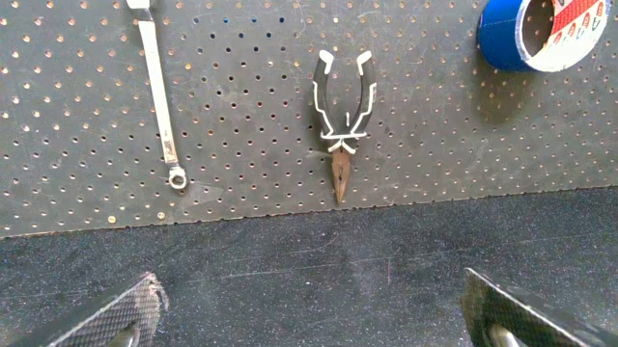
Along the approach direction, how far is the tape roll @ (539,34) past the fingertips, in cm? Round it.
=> 31 centimetres
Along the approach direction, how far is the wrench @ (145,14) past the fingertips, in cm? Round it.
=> 22 centimetres
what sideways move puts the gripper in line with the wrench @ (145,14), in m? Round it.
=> left by 0.15 metres
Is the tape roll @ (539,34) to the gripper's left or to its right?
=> right
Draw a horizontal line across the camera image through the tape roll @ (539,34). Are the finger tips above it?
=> no
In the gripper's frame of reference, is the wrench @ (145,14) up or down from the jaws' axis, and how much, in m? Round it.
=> up by 0.08 metres
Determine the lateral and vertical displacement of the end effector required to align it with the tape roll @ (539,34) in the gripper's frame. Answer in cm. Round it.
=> right by 23 centimetres, then up by 6 centimetres
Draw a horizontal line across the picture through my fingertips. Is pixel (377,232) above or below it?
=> above
